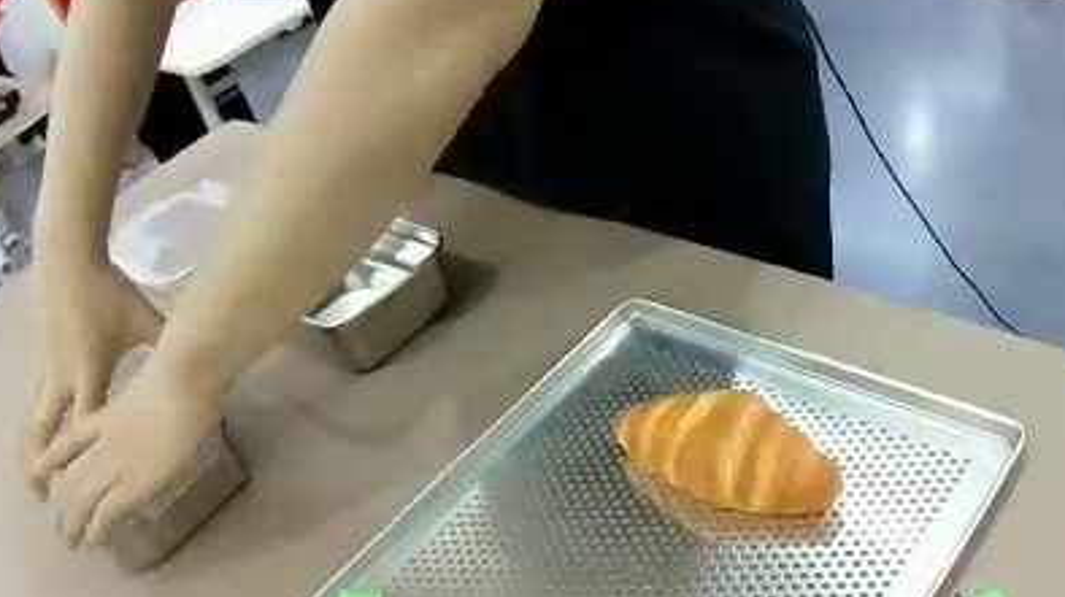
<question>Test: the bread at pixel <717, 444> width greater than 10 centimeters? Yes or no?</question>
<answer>No</answer>
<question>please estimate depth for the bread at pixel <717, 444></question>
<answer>53 centimeters</answer>
